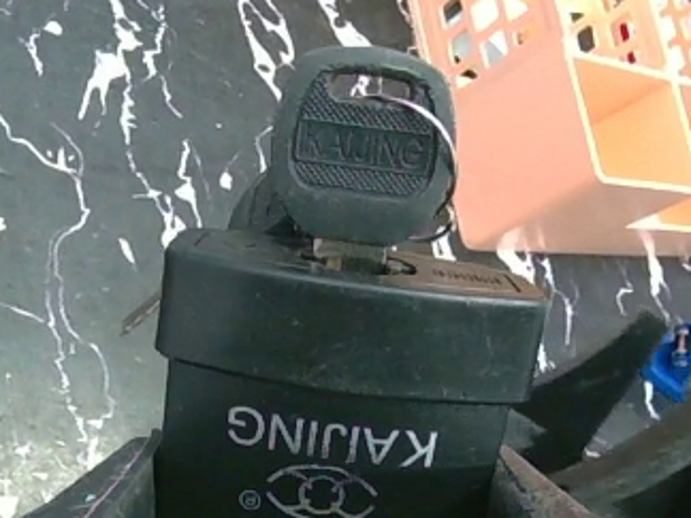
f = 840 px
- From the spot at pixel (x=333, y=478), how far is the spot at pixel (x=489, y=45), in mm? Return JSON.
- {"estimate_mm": 351}
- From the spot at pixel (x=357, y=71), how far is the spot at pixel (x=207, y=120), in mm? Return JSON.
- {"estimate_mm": 262}
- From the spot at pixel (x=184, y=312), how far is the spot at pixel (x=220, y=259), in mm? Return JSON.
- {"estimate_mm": 9}
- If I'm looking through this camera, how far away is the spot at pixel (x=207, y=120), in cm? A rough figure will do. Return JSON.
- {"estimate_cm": 37}
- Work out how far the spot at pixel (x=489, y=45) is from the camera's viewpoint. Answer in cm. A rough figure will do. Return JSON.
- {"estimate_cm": 43}
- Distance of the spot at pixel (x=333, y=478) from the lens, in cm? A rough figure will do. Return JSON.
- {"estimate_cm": 12}
